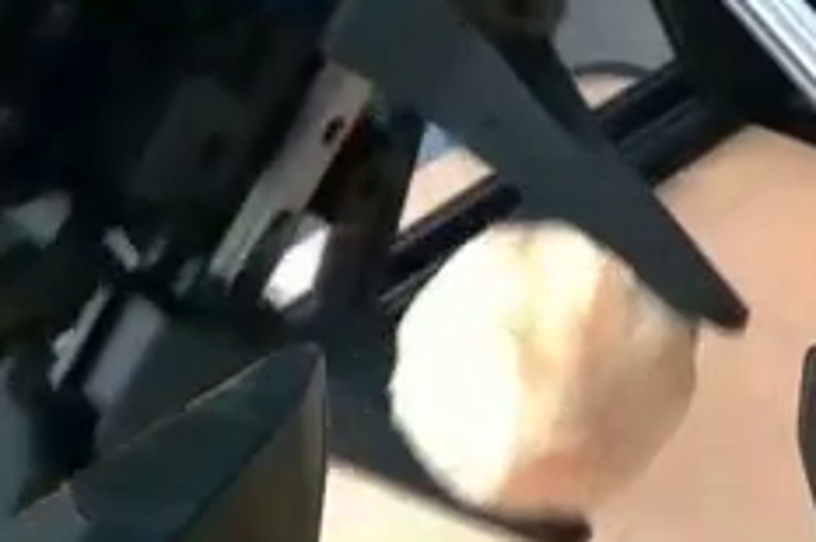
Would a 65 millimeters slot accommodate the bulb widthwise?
yep
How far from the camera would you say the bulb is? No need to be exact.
158 millimeters
